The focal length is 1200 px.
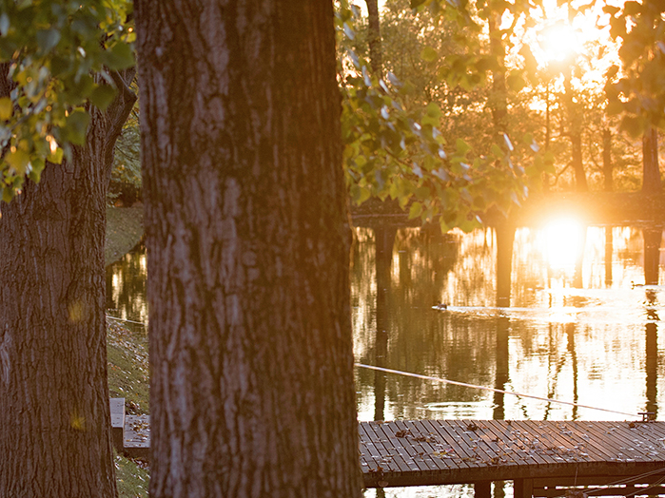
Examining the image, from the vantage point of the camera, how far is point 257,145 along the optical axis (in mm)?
4372

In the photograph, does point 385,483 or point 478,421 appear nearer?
point 385,483

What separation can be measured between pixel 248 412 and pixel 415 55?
56.1 metres

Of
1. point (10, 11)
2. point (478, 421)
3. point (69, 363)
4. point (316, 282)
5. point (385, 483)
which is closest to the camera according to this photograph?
point (10, 11)

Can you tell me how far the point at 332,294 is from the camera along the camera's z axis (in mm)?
4587

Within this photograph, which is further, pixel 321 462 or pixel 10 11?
pixel 321 462

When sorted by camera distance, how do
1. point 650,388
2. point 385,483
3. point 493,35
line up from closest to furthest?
point 493,35
point 385,483
point 650,388

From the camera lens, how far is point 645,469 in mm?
12283

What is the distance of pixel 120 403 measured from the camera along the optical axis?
13116 millimetres

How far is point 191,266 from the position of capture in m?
4.41

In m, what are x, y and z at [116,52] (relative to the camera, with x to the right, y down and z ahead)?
(-0.68, -0.62, 3.77)

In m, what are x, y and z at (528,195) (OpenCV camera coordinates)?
(1.02, -0.28, 6.36)

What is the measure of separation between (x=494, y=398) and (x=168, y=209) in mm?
14194

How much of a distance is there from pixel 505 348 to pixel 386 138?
1671cm

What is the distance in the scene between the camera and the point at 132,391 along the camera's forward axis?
17.1 m

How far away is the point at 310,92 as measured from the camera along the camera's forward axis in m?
4.52

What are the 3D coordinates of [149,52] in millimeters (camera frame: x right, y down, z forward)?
(-680, -731, 4450)

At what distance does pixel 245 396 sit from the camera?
441 cm

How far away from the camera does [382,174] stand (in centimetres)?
636

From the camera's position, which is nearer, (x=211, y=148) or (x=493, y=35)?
(x=211, y=148)

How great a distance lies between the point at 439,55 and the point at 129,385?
11.6m

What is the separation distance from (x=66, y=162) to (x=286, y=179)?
4177 mm

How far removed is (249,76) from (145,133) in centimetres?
47
